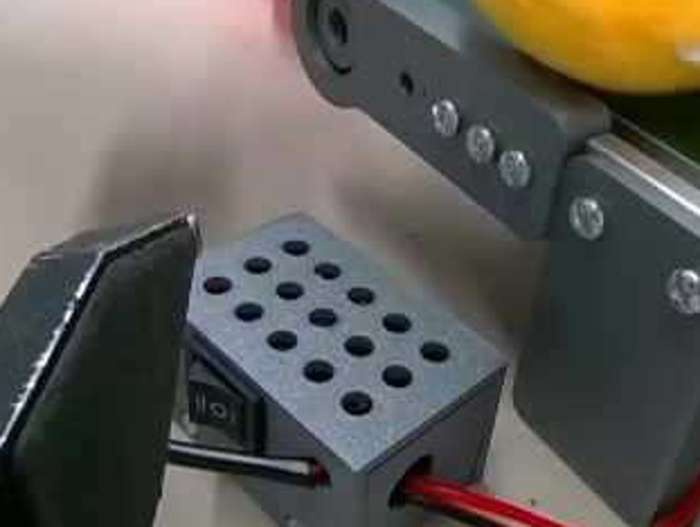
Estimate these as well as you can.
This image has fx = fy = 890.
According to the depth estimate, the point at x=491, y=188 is 186 millimetres from the camera.
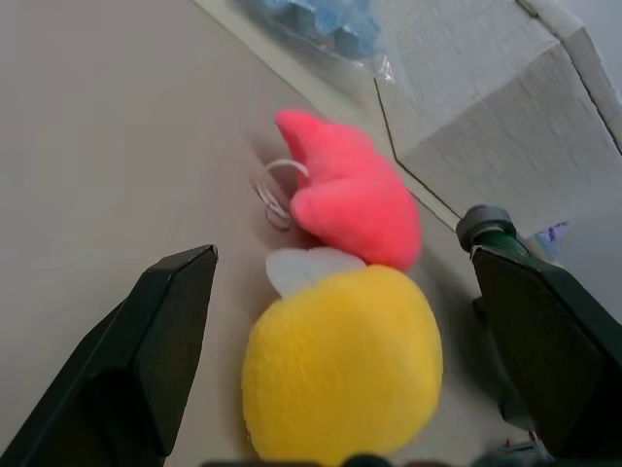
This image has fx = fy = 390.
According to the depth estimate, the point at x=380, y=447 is 115 millimetres from the camera.
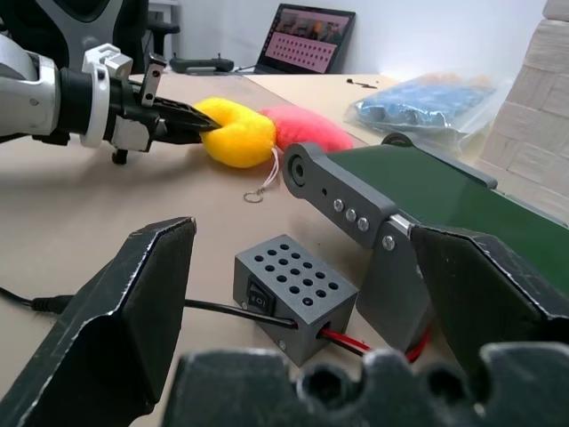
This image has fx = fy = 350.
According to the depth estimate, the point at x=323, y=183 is 230 millimetres from the camera.
